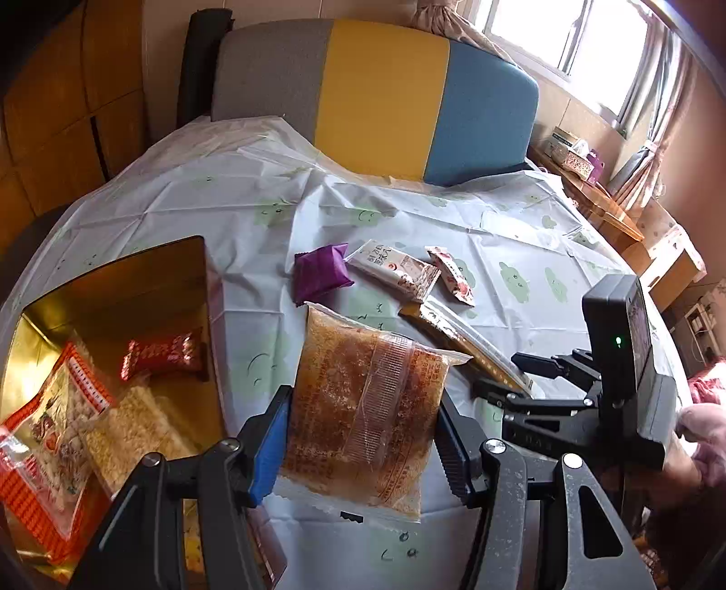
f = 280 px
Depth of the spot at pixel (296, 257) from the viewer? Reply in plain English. 278mm from the camera.
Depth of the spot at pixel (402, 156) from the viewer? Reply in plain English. 802mm from the camera.
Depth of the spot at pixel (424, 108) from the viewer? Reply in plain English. 683mm from the camera.
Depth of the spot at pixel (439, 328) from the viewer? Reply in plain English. 246mm from the camera.
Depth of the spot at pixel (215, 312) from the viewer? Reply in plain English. 192mm from the camera.
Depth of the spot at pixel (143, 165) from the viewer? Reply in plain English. 416mm from the camera.
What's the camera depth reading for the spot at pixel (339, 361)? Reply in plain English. That's 110mm.
